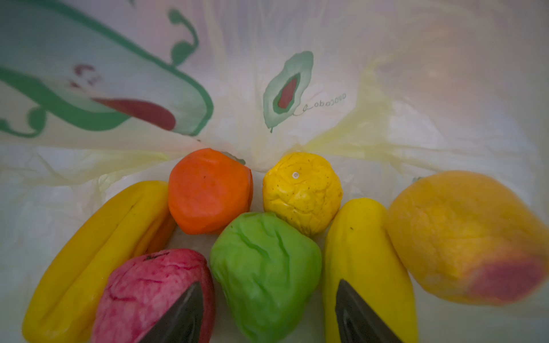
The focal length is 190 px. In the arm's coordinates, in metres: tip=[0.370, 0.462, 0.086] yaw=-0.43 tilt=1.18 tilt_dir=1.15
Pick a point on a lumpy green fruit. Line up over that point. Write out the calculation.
Lumpy green fruit: pixel (264, 270)
Going straight down, the gripper lands at: (267, 299)
Offset right in the image ~ -0.001 m
Offset up in the image ~ 0.013 m
Image right, in the arm's axes = (cos(yaw), sin(yaw)) = (cos(-0.43), sin(-0.43)) = (0.909, -0.417)
Image up, in the arm's axes = (-sin(yaw), cos(yaw)) = (0.417, 0.909)
Move = offset right * image right + offset up * image up = -0.001 * (0.909, -0.417) + 0.013 * (0.417, 0.909) = (0.005, 0.012) m
New position = tip + move = (0.370, 0.462) + (0.005, 0.012) = (0.375, 0.474) m
Distance to move = sqrt(0.005**2 + 0.012**2) = 0.013 m
Lined up to begin with (within 0.02 m)? 0.013 < 0.02, so yes
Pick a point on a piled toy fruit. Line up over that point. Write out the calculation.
Piled toy fruit: pixel (302, 190)
Going straight down, the gripper lands at: (267, 299)
Offset right in the image ~ 0.027 m
Offset up in the image ~ 0.070 m
Image right, in the arm's axes = (cos(yaw), sin(yaw)) = (cos(-0.43), sin(-0.43)) = (0.909, -0.417)
Image up, in the arm's axes = (-sin(yaw), cos(yaw)) = (0.417, 0.909)
Move = offset right * image right + offset up * image up = 0.027 * (0.909, -0.417) + 0.070 * (0.417, 0.909) = (0.054, 0.052) m
New position = tip + move = (0.370, 0.462) + (0.054, 0.052) = (0.424, 0.514) m
Distance to move = sqrt(0.054**2 + 0.052**2) = 0.075 m
Lined up to begin with (within 0.02 m)? 0.075 >= 0.02, so no
